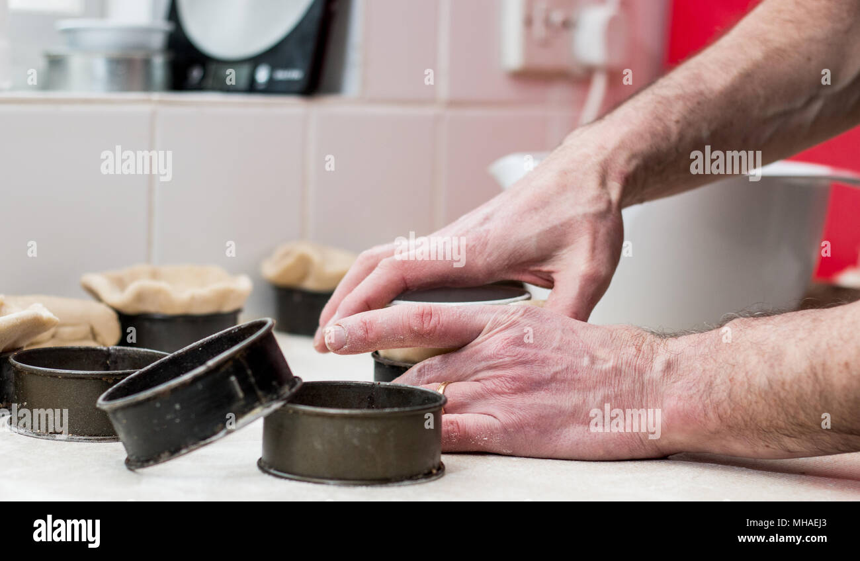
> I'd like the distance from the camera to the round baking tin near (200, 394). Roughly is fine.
About 59 centimeters.
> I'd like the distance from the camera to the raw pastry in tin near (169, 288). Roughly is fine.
About 81 centimeters.
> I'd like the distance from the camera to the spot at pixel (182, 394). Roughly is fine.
About 59 centimeters.
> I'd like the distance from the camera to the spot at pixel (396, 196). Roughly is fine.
About 102 centimeters.
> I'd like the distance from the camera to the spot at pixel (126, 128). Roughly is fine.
About 89 centimeters.
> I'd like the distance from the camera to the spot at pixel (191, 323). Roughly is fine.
About 81 centimeters.
